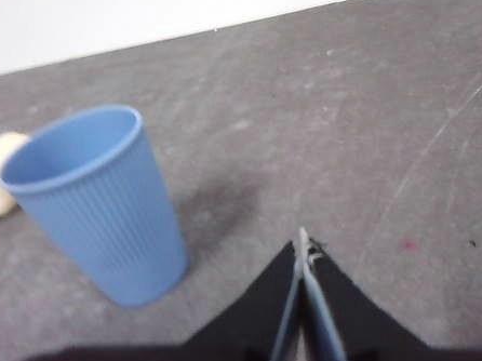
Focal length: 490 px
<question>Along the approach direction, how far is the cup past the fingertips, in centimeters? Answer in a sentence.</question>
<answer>The forward offset of the cup from the gripper's fingertips along the tool axis is 12 cm.</answer>
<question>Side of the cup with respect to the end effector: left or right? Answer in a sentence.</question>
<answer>To reach the cup, the hand has to go left.</answer>
